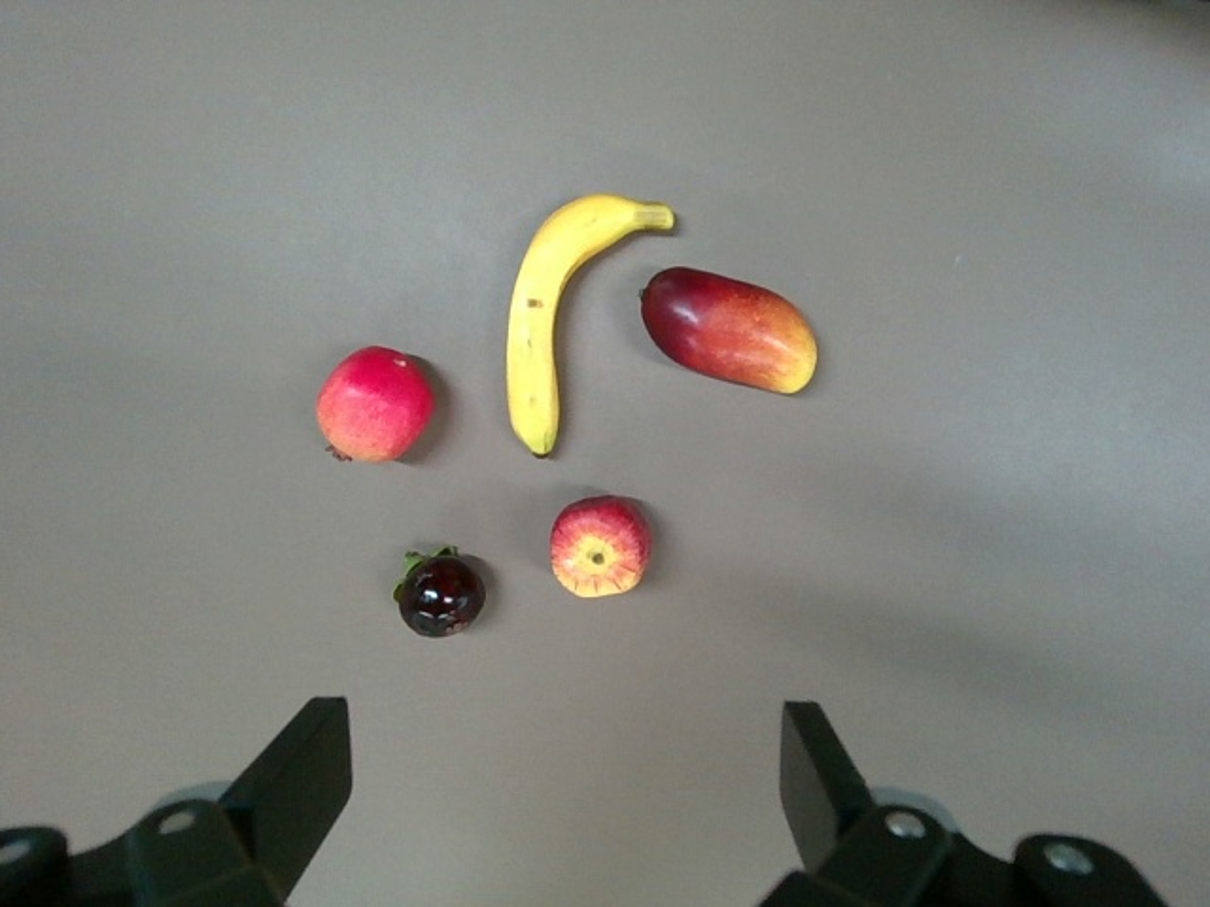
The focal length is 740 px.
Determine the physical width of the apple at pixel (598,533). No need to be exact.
about 0.07 meters
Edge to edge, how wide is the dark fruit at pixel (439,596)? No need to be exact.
about 0.06 meters
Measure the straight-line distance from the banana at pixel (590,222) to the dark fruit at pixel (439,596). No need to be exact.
about 0.28 meters
